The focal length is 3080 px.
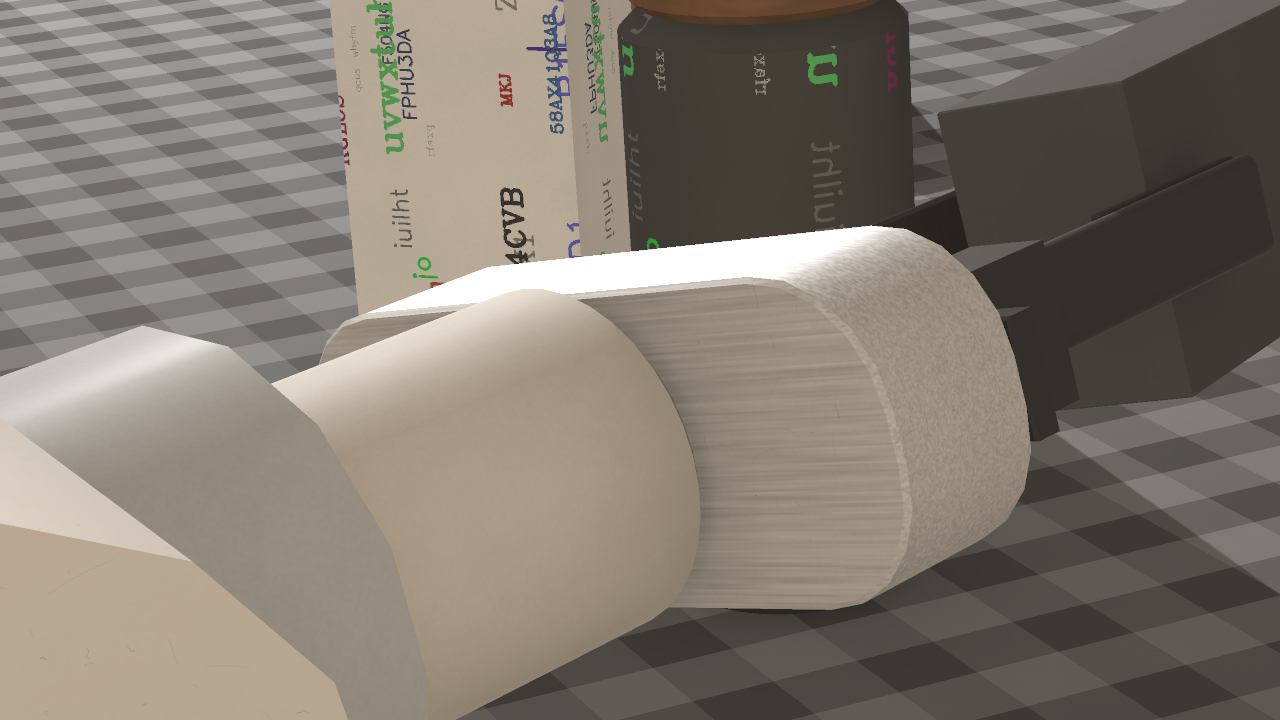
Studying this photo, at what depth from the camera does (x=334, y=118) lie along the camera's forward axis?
1100 millimetres

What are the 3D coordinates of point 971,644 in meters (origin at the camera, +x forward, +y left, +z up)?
(0.631, -0.068, -0.058)

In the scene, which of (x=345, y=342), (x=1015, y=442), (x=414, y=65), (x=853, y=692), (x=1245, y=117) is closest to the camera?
(x=1015, y=442)

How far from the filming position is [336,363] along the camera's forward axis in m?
0.447

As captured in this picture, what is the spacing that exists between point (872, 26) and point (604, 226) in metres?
0.119

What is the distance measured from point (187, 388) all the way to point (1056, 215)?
198mm

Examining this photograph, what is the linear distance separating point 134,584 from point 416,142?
383mm

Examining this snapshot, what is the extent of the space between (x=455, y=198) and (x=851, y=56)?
13.3 cm

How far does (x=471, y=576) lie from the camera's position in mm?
428

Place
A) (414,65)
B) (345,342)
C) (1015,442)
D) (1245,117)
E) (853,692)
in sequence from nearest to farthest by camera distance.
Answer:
1. (1015,442)
2. (345,342)
3. (1245,117)
4. (853,692)
5. (414,65)

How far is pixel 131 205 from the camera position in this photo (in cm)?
100.3

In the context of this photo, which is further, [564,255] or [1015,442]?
[564,255]

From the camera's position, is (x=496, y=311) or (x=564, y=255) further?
(x=564, y=255)

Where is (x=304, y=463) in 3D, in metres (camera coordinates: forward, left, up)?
(0.400, 0.044, -0.013)

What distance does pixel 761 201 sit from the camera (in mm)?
617

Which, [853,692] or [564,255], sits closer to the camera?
[853,692]

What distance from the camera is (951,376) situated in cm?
44.1

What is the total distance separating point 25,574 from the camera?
0.330 m

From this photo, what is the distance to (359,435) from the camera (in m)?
0.427

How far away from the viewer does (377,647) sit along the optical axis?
0.399 meters

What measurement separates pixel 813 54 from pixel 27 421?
25.4 centimetres

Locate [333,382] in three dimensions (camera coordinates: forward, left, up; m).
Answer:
(0.438, 0.044, -0.003)

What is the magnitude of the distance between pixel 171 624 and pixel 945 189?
2.113 feet
